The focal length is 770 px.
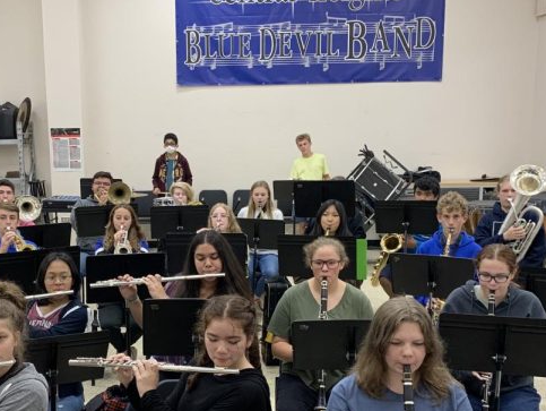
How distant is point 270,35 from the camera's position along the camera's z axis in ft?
38.7

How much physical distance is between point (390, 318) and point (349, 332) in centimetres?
98

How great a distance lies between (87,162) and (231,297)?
8715mm

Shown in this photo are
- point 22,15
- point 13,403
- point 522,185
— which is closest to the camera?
point 13,403

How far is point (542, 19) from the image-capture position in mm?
11769

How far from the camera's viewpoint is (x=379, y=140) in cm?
1200

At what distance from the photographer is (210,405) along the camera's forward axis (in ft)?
10.1

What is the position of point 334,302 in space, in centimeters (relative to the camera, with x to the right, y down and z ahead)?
(36, 57, 451)

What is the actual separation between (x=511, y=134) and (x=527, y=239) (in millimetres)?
6410

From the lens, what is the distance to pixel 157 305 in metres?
4.20

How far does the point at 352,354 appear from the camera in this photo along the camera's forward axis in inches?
160

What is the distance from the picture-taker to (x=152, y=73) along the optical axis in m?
11.7

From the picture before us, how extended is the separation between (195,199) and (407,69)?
155 inches

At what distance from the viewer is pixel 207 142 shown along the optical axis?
11.9 m

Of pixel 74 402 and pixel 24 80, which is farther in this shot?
pixel 24 80

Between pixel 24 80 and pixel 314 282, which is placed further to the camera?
pixel 24 80

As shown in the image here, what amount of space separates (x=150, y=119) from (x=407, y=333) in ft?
30.5

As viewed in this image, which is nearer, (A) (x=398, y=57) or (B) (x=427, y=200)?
(B) (x=427, y=200)

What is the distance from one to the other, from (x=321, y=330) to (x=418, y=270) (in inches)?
58.1

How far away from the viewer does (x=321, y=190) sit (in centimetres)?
855

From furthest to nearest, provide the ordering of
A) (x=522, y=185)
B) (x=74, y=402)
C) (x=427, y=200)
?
(x=427, y=200) → (x=522, y=185) → (x=74, y=402)

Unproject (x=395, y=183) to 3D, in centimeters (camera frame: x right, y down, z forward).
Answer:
(164, -28, 1065)

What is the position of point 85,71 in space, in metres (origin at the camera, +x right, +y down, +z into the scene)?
(-2.85, -2.02, 11.62)
